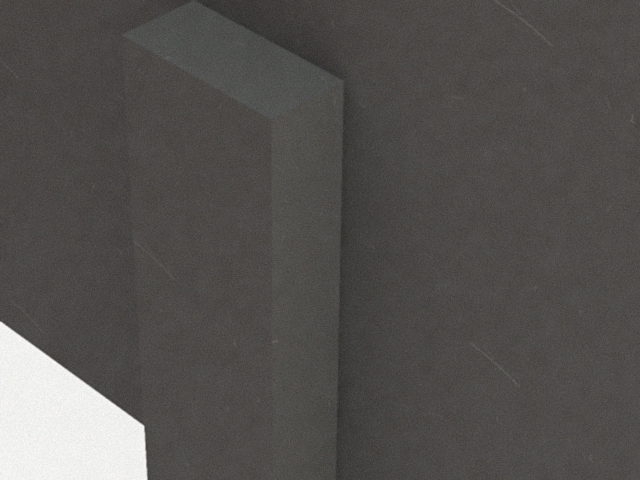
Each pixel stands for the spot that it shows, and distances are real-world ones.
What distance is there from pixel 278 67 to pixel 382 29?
0.111 ft

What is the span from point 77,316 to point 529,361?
0.204 meters

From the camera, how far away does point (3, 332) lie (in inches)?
33.91

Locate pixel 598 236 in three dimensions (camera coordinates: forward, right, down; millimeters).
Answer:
(462, 63, -1)

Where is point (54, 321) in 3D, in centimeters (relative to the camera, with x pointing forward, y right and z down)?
(66.9, -8.8, 2.7)

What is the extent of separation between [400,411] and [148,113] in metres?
0.106

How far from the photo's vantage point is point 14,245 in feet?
2.185

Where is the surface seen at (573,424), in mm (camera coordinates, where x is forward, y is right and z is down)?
(497, 62, 45)

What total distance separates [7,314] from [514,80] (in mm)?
283

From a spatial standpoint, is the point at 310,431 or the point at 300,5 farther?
the point at 310,431

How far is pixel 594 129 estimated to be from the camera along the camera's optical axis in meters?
0.448

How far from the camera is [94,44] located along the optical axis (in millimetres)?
579

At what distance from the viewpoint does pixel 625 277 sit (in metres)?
0.461

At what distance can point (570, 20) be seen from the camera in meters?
0.439

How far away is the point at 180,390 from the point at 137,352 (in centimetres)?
6.6

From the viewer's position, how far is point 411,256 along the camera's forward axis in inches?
20.28

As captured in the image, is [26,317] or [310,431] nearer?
[310,431]

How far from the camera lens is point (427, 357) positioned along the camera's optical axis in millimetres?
529

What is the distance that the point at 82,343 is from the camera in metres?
0.661

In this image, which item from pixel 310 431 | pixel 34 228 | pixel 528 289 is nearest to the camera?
pixel 528 289

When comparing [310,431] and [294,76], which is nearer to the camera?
[294,76]

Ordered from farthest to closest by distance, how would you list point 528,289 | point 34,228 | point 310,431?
point 34,228
point 310,431
point 528,289

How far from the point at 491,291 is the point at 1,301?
24.4cm
